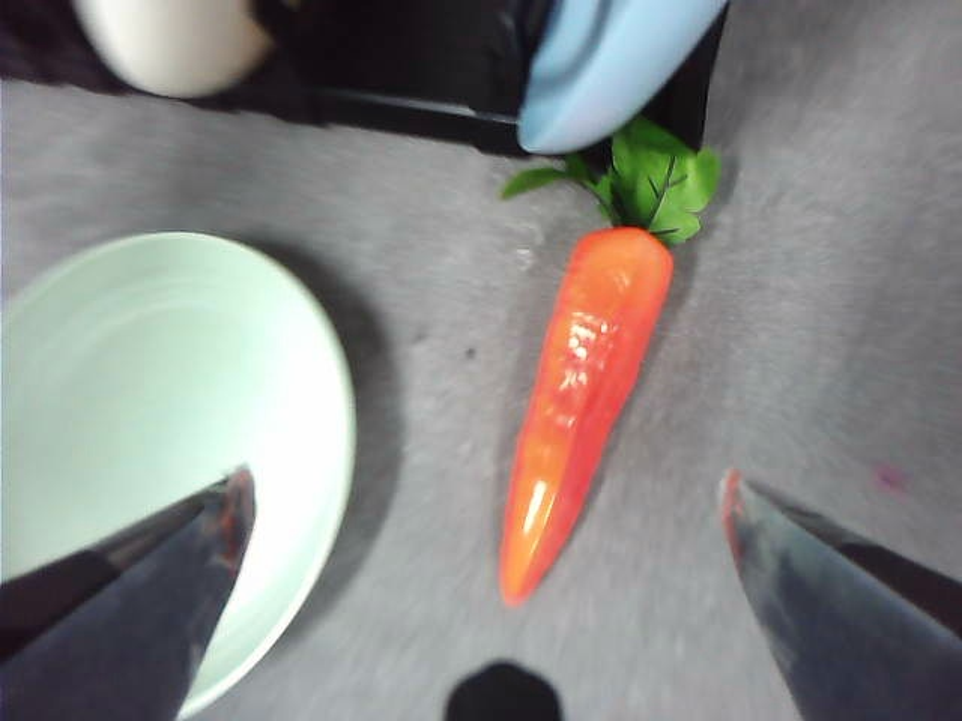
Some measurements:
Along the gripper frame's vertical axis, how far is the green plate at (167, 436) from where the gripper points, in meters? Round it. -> down 0.07
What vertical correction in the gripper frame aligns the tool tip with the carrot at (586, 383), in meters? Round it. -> down 0.02
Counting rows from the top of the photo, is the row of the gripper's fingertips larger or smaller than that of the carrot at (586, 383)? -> Larger
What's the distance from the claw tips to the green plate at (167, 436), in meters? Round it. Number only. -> 0.22
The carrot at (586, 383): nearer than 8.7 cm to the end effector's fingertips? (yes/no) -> No
